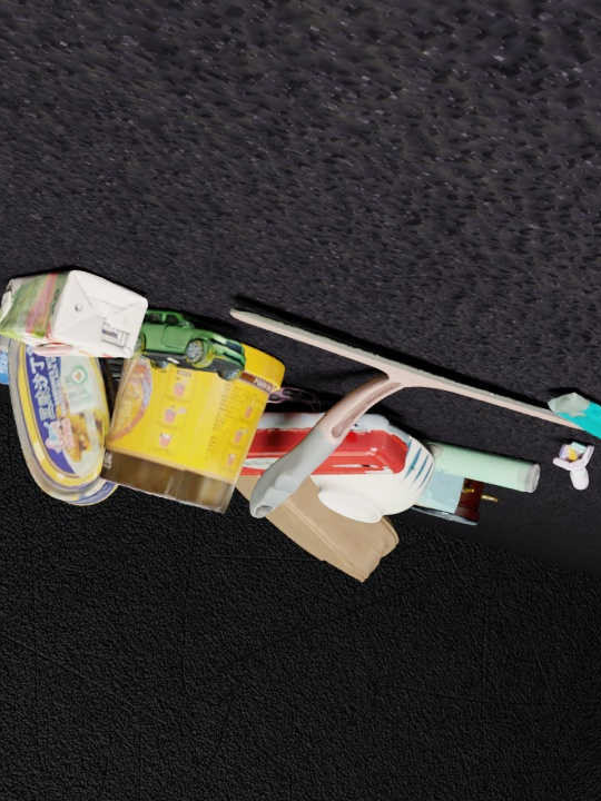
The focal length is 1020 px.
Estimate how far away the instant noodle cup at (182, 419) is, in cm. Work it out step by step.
Edge pixels: (247, 344), (200, 508)
Physical size ~ 12.1 cm
Size in the image = sqrt((247 - 200)**2 + (508 - 344)**2) = 171 px
Distance = focal length * physical size / size in the image = 1020 * 12.1 / 171 = 72.2 cm
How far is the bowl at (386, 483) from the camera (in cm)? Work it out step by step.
Edge pixels: (409, 435), (342, 515)
Physical size ~ 9.3 cm
Size in the image = sqrt((409 - 342)**2 + (515 - 435)**2) = 104 px
Distance = focal length * physical size / size in the image = 1020 * 9.3 / 104 = 91.2 cm
